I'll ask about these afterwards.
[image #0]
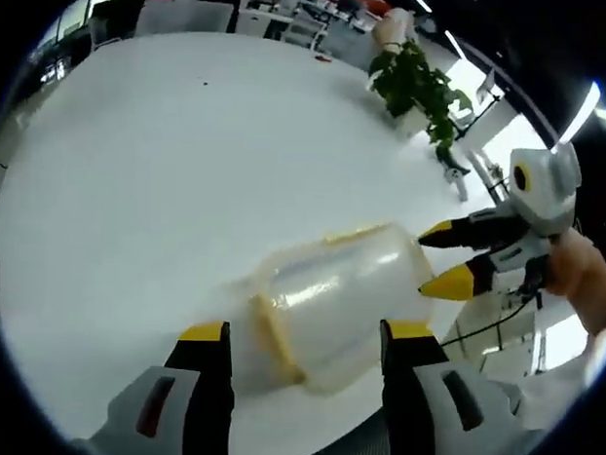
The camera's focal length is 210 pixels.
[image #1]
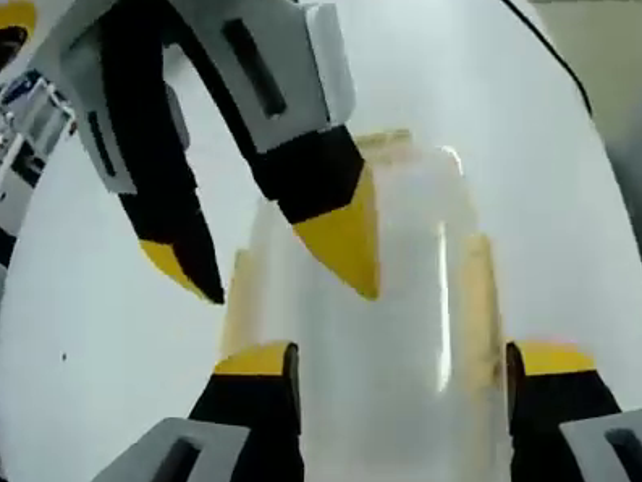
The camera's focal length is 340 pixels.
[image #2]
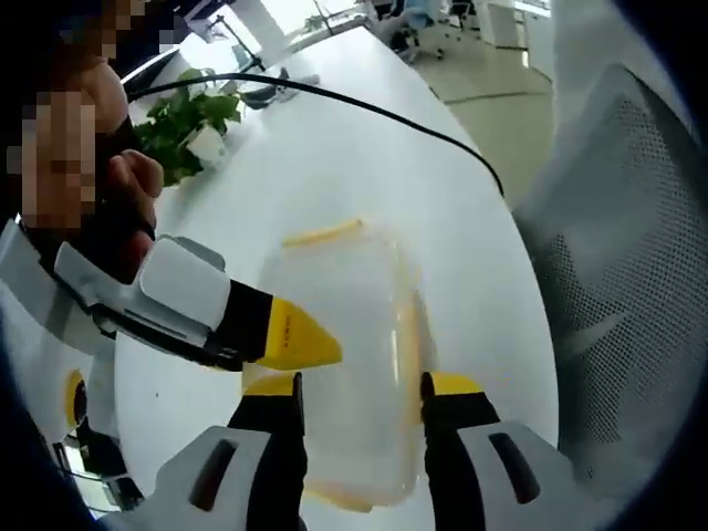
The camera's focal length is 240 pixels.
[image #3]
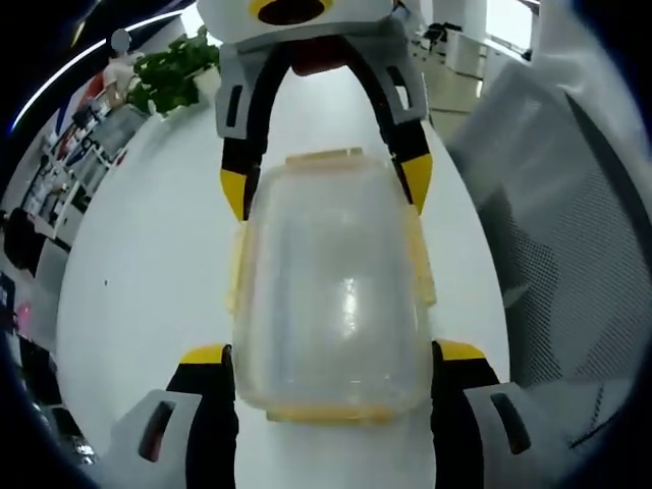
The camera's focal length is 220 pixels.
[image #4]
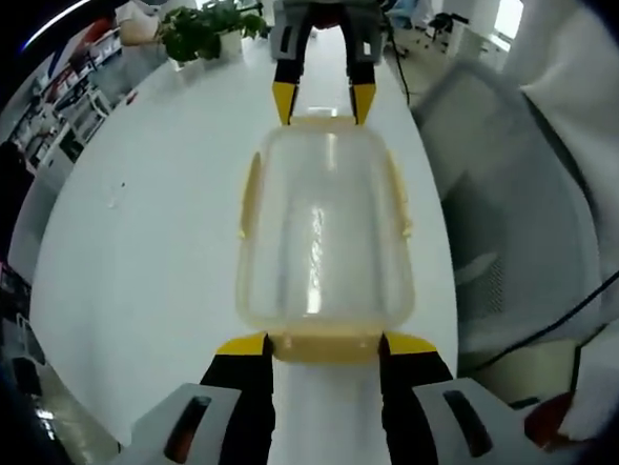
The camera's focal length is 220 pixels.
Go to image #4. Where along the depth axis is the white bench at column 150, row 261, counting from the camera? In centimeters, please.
27.4 centimeters
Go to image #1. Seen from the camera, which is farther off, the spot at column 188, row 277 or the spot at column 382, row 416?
The spot at column 382, row 416
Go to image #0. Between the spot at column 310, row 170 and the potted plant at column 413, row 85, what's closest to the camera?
The spot at column 310, row 170
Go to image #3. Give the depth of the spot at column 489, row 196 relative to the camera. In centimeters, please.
21.4 centimeters
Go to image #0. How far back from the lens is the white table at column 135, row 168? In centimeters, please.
18.5 centimeters
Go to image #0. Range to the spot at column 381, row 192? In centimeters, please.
35.4 centimeters
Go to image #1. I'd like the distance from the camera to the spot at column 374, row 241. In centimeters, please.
11.0 centimeters
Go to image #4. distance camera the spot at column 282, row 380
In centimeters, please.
20.1 centimeters
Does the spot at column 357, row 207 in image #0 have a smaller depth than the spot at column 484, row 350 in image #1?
Nope
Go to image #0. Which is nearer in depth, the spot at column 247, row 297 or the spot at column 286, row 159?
The spot at column 247, row 297
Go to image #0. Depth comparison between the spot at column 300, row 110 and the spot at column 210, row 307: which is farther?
The spot at column 300, row 110
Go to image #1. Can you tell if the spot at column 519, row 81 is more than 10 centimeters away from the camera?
Yep
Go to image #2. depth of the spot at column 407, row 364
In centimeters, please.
17.4 centimeters
